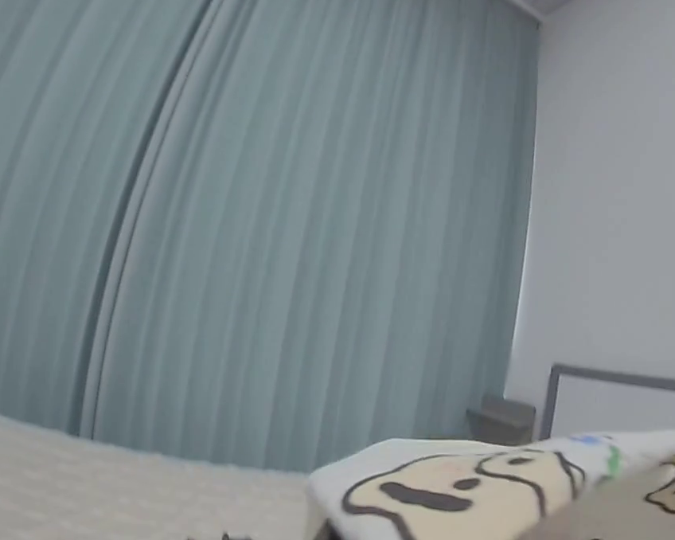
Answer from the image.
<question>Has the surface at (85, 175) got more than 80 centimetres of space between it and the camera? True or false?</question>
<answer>true</answer>
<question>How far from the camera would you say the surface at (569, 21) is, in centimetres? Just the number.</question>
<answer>189.3</answer>
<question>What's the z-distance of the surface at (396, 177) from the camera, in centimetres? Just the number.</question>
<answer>170.0</answer>
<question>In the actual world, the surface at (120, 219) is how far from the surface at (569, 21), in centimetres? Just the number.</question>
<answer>248.5</answer>
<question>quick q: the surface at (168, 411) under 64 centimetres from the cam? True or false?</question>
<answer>false</answer>
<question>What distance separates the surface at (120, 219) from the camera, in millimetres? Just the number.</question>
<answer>1326</answer>
